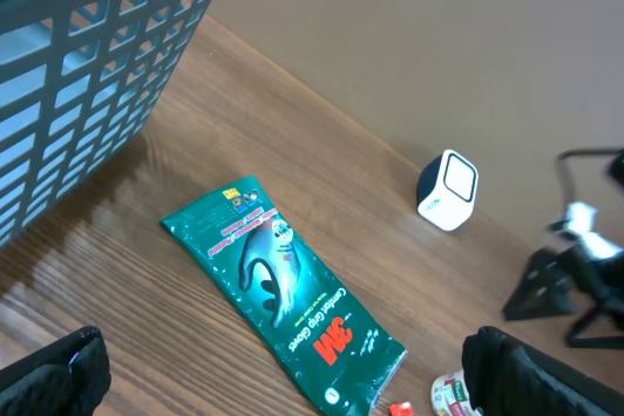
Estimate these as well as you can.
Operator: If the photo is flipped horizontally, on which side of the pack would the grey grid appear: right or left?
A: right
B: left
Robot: A
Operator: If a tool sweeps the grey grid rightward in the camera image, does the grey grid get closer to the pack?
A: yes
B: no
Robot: A
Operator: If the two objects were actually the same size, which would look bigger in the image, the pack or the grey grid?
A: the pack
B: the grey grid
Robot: B
